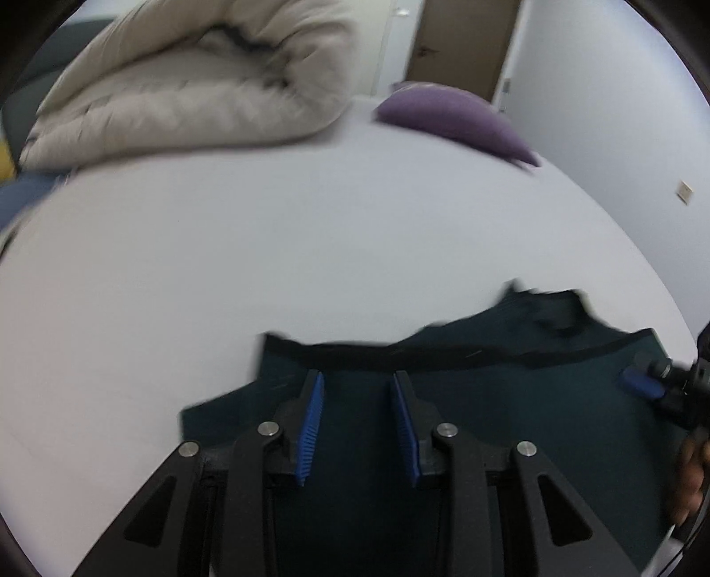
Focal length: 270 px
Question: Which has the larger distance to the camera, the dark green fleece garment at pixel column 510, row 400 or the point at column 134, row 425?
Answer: The dark green fleece garment at pixel column 510, row 400, I'd say.

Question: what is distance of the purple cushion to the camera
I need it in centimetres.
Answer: Somewhere near 48.9 cm.

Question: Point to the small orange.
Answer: This image doesn't seem to have a small orange in it.

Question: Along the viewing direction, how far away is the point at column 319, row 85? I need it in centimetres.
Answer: 26.6 cm or so.

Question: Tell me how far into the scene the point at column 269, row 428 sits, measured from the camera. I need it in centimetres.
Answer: Maybe 7.5 cm.

